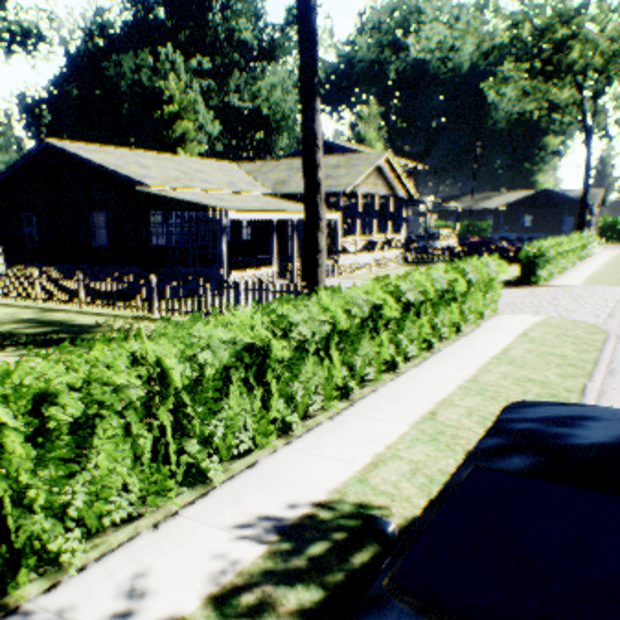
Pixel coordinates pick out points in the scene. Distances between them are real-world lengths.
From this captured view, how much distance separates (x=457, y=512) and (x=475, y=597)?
0.55 meters

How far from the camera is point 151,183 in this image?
84.6ft

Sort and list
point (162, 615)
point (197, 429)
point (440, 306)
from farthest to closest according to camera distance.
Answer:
point (440, 306) > point (197, 429) > point (162, 615)

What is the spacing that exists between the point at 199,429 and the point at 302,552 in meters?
1.92

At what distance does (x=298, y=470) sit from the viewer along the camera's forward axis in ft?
22.8

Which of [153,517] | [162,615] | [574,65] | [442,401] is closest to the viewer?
[162,615]

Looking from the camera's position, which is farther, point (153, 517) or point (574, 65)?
point (574, 65)

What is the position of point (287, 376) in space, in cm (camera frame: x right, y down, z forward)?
(-32, 93, 801)

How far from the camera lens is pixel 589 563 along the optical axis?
2.91 meters

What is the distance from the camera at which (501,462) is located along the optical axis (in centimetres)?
360

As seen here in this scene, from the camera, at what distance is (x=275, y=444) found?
25.5ft

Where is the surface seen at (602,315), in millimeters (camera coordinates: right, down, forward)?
(9079, 402, 20275)

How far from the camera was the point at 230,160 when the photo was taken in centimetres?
6700

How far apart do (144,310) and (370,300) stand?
1149 centimetres

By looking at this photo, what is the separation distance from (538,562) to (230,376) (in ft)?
14.6

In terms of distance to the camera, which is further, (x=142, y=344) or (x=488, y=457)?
(x=142, y=344)

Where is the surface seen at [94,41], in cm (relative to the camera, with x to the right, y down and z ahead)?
(-2424, -2907, 6886)

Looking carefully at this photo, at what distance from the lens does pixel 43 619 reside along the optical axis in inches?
154

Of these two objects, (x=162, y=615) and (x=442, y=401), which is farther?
(x=442, y=401)

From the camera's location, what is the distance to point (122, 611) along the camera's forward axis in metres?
4.06

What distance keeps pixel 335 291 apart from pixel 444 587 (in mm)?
8157

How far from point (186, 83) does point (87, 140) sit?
1188 cm

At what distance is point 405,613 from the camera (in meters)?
2.77
